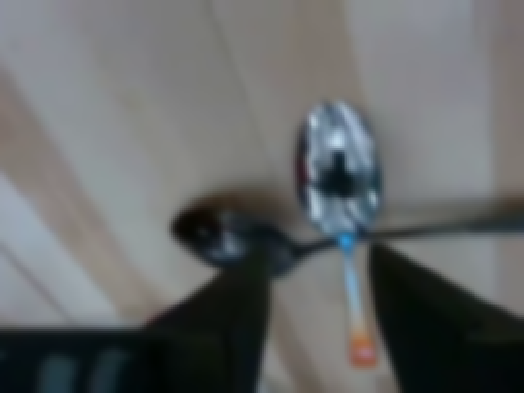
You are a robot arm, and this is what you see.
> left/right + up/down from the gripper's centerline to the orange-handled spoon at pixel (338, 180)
1.0cm to the right, 1.2cm up
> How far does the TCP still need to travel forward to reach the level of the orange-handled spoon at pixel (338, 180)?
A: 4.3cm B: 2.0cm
A
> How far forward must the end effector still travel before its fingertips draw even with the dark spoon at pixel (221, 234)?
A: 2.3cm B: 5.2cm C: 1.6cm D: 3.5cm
B
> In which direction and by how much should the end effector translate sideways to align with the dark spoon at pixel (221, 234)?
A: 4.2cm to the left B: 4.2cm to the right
A
